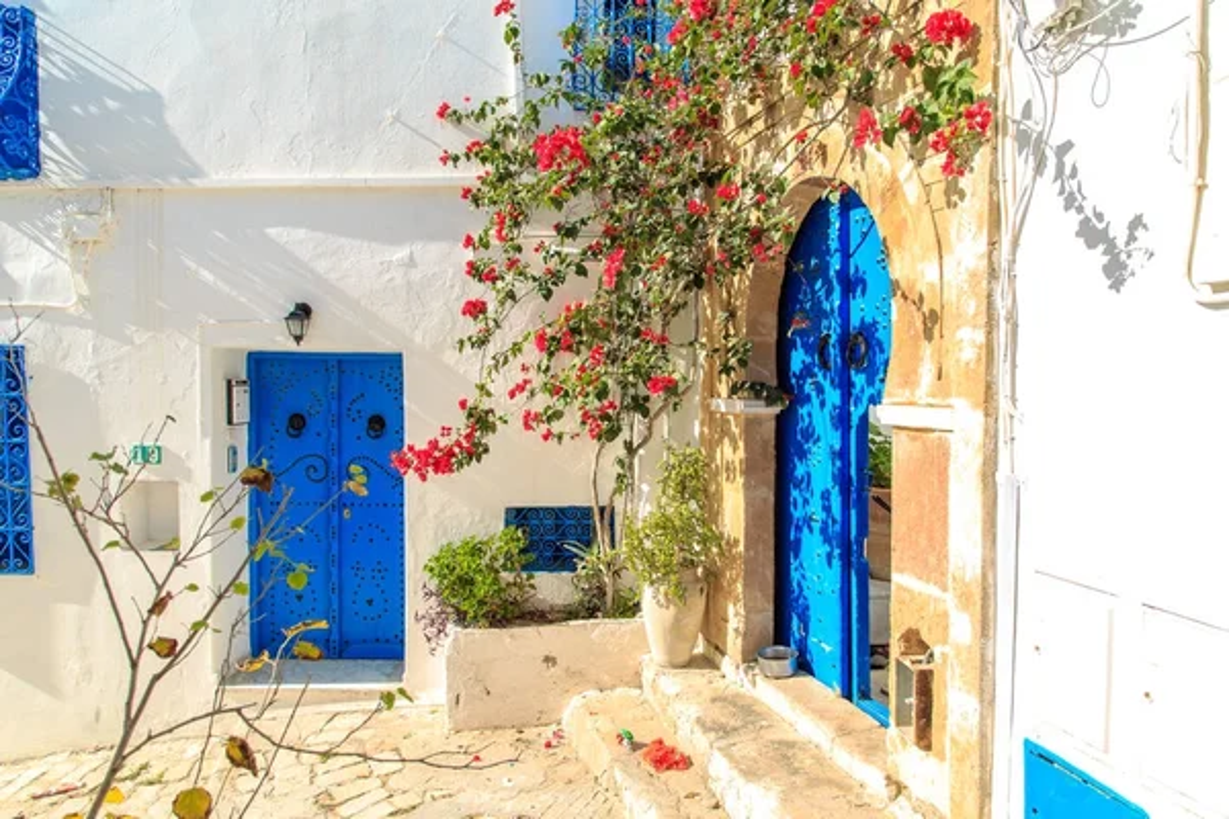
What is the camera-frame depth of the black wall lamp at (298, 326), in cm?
590.2
